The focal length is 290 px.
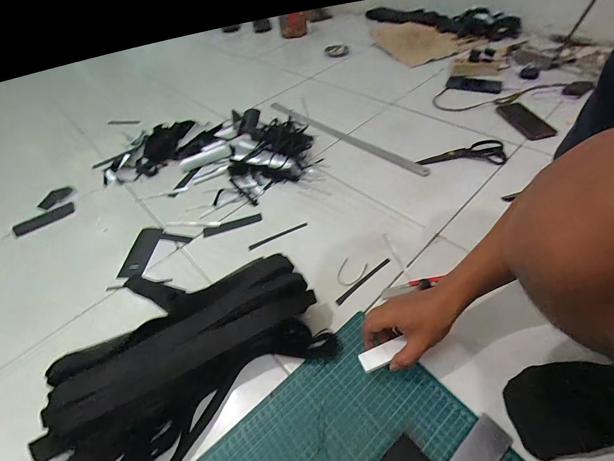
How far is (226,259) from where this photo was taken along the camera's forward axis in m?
0.62

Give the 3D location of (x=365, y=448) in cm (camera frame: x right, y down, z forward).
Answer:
(7.8, 29.2, 38.8)

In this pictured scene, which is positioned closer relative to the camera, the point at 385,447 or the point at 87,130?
the point at 385,447

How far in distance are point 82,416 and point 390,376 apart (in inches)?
17.61

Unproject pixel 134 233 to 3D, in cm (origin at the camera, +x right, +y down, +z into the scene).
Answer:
(-42.1, 0.6, 71.0)

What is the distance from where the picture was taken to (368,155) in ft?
2.55

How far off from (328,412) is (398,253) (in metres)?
0.31

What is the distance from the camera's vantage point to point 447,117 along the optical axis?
109.1cm

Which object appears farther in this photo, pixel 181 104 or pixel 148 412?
pixel 181 104

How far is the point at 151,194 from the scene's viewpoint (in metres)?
0.78

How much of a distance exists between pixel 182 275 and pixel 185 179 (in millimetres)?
315

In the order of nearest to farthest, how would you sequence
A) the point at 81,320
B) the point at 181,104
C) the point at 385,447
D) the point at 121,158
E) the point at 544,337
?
the point at 385,447, the point at 544,337, the point at 81,320, the point at 121,158, the point at 181,104

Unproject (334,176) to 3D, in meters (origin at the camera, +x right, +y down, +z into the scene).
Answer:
(0.071, -0.141, 0.755)

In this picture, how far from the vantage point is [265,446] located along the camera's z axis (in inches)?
15.83

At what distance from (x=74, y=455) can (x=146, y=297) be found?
0.808 feet

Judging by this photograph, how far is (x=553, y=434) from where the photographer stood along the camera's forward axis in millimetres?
370

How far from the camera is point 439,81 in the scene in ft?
3.44

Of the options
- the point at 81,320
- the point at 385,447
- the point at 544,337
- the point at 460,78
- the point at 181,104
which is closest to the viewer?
the point at 385,447

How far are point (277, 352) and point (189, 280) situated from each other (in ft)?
0.82

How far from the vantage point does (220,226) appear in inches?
26.85

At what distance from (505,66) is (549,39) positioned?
25.5 centimetres

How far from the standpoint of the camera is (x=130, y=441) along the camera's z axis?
407 mm

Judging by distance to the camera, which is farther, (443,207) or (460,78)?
(460,78)
